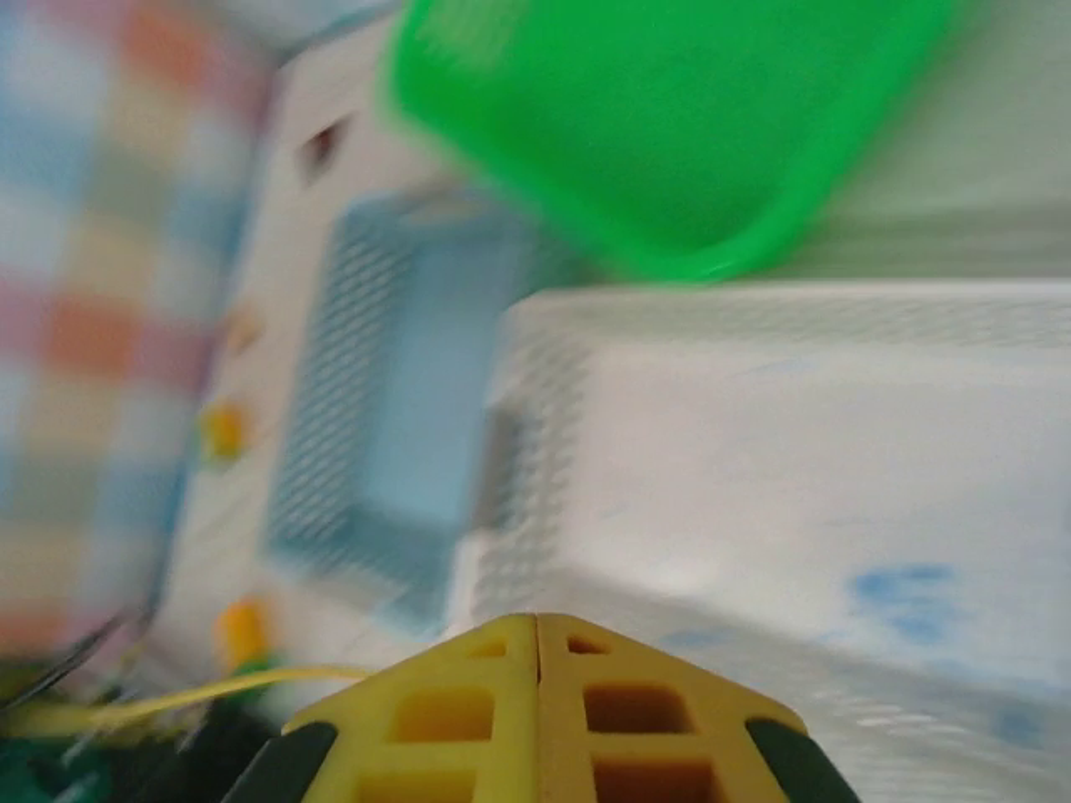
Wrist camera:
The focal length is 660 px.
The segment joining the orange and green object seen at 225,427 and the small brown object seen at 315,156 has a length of 315 mm.
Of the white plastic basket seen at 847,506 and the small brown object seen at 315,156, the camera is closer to the white plastic basket.
